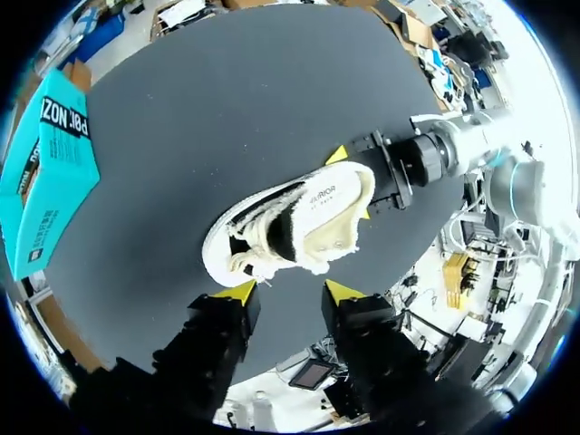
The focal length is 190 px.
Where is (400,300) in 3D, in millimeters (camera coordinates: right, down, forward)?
(969, 787, 1385)

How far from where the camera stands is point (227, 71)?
0.237 meters

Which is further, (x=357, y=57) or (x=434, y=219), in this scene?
(x=434, y=219)

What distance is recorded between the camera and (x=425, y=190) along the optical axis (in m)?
0.363

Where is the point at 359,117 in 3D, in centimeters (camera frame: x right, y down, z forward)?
(12.3, -17.4, 30.4)

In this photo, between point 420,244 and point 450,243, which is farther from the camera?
point 450,243

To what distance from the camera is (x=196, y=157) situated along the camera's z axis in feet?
0.785

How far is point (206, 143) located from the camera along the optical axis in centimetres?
24.1

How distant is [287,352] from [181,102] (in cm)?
47.5

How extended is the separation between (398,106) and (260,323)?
51.7 cm

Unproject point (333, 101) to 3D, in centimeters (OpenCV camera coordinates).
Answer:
(7.3, -19.3, 28.8)

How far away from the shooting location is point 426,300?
1.533m

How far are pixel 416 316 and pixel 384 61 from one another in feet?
6.039

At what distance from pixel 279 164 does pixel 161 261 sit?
23.2cm

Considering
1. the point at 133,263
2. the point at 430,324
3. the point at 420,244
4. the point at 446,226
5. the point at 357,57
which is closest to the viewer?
the point at 133,263

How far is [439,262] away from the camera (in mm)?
1523

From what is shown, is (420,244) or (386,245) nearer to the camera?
(386,245)

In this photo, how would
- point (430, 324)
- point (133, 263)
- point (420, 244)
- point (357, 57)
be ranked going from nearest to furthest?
1. point (133, 263)
2. point (357, 57)
3. point (420, 244)
4. point (430, 324)

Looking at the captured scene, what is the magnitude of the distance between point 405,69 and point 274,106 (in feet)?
1.362

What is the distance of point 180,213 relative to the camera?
239 mm

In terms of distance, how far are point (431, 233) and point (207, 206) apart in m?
0.485

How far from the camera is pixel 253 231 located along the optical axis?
19.4cm

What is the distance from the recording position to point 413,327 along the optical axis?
5.078 ft
